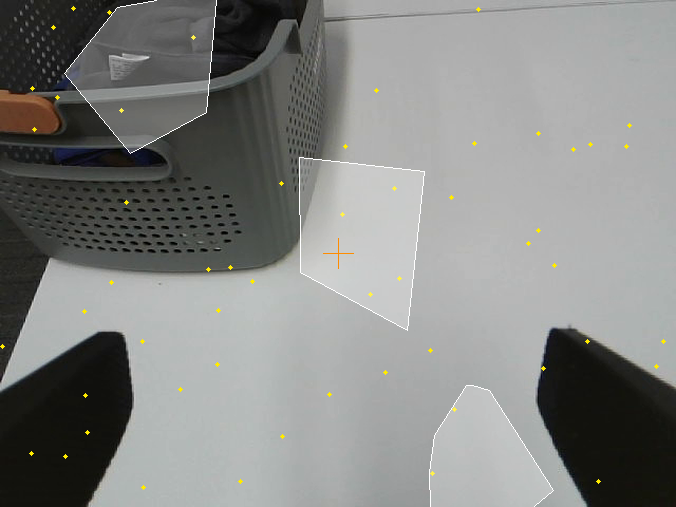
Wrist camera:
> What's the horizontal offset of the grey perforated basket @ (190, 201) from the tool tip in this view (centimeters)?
left: 9.7
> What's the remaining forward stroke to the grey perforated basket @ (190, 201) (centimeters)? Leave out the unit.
24.6
